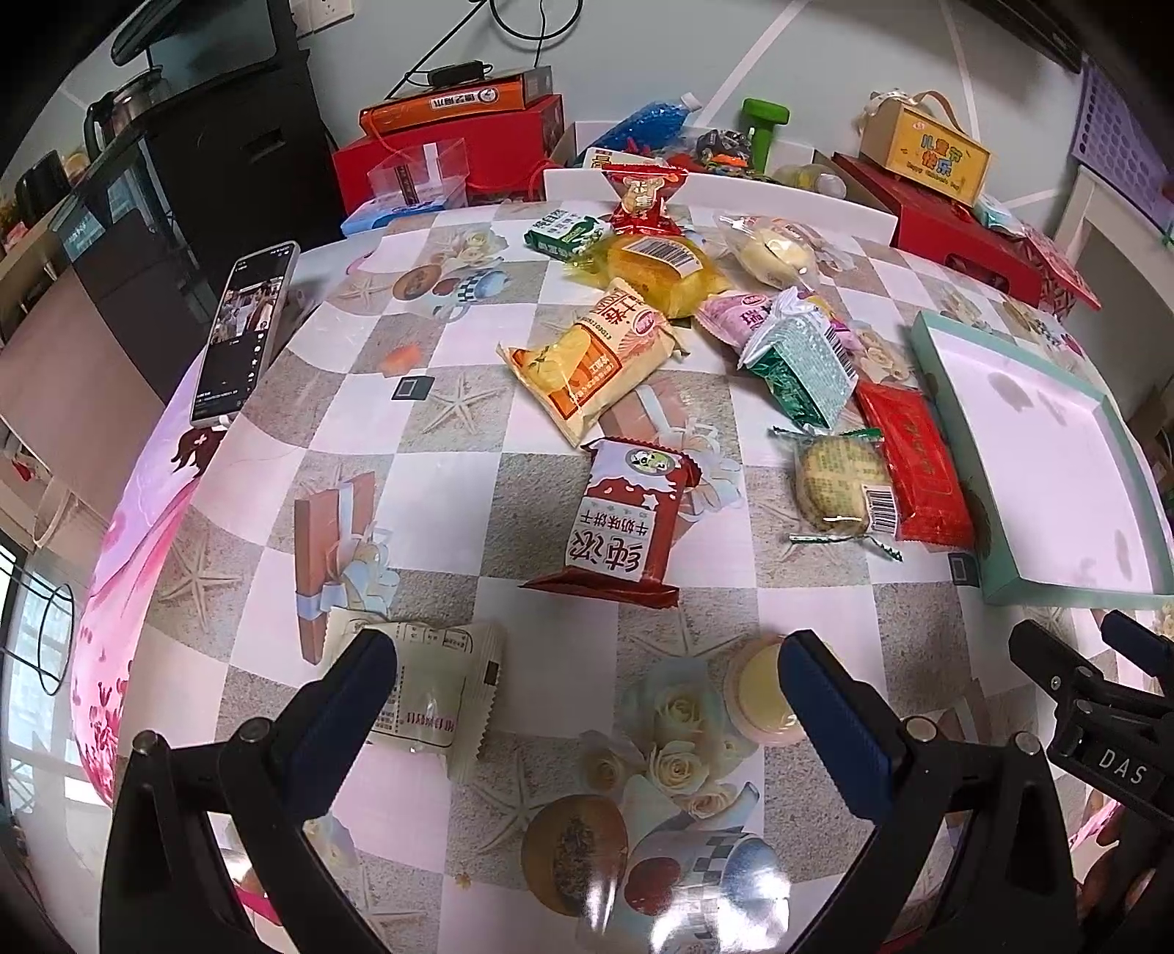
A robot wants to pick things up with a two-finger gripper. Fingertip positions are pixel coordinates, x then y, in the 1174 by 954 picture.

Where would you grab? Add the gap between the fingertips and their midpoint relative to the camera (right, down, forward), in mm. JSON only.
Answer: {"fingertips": [[489, 371], [641, 402]], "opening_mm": 89, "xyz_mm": [-13, -65, 238]}

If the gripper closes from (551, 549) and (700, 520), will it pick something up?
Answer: Yes

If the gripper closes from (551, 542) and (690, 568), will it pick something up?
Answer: Yes

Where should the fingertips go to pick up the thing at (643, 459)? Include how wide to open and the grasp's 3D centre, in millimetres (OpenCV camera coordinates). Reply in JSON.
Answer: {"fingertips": [[558, 516], [694, 549]], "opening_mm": 62, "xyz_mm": [18, 12, 197]}

